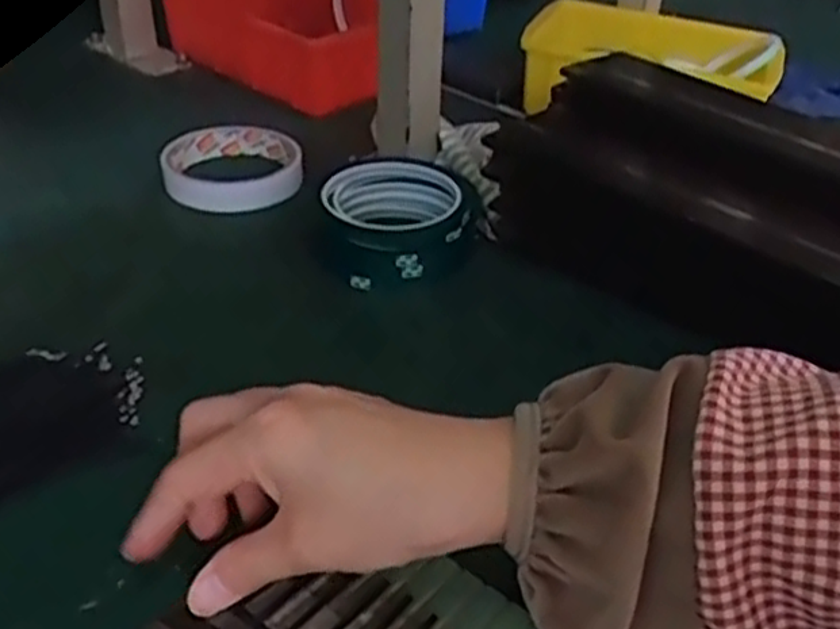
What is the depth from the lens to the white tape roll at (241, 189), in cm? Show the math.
Edge pixels: (160, 169), (302, 169)
Real size parallel to the image plane ≈ 9.5 cm
Size in the image = 302 - 160 = 142 px
Focal length ≈ 880 px
Depth = focal length * real size / size in the image = 880 * 9.5 / 142 = 58.9 cm
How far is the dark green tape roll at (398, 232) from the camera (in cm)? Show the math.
Edge pixels: (319, 204), (477, 204)
Real size parallel to the image plane ≈ 9.6 cm
Size in the image = 477 - 319 = 158 px
Depth = focal length * real size / size in the image = 880 * 9.6 / 158 = 53.5 cm
